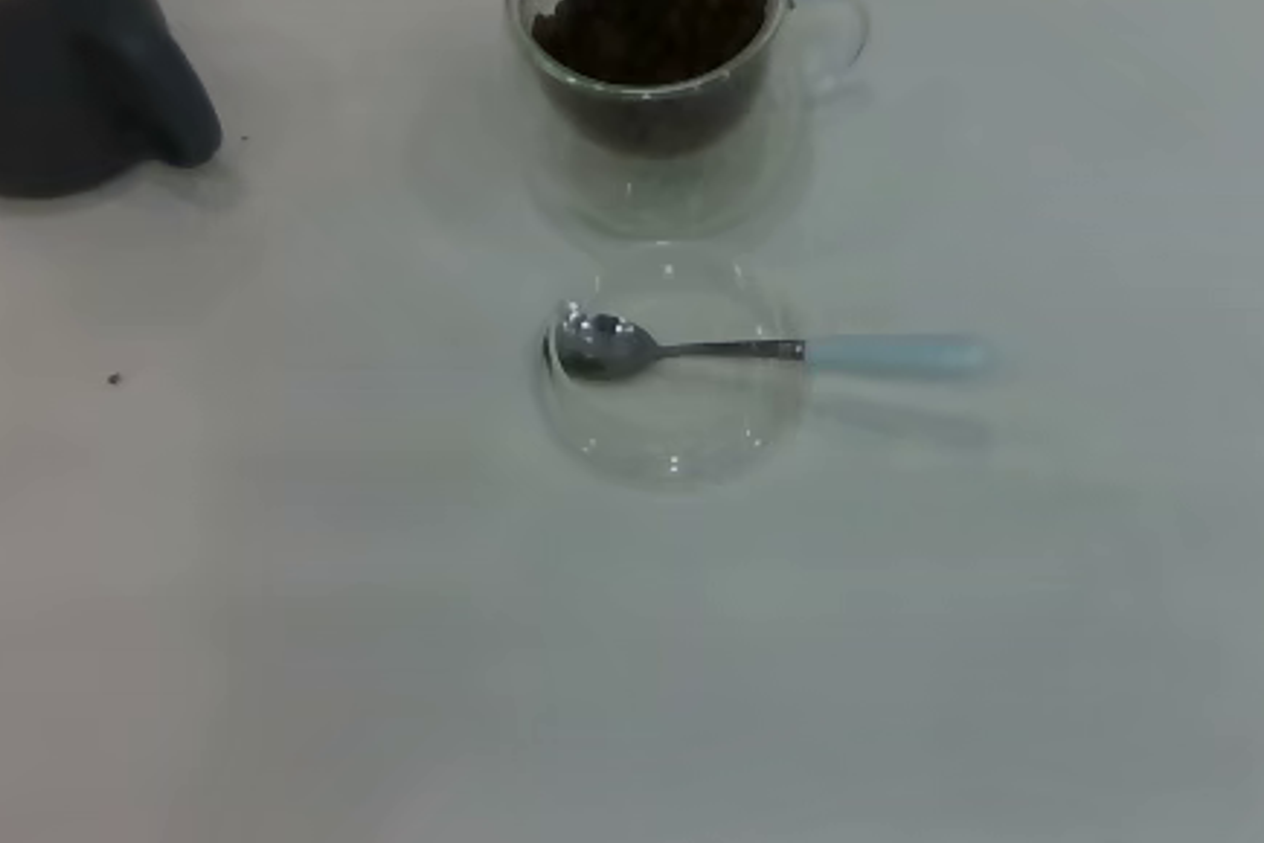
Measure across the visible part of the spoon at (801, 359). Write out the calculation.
True size ≈ 13.8 cm
Opposite edges: (550, 339), (975, 374)
Apparent size = √((975 − 550)² + (374 − 339)²) = 426 px
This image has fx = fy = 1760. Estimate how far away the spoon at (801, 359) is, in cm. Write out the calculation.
Depth = focal length × true size ÷ apparent size = 1760 × 13.8 ÷ 426 = 57.0 cm
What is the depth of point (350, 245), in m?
0.601
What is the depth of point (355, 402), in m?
0.566
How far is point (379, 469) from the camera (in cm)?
55.3
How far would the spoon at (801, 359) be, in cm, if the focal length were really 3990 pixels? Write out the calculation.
Depth = focal length × true size ÷ apparent size = 3990 × 13.8 ÷ 426 = 129.3 cm
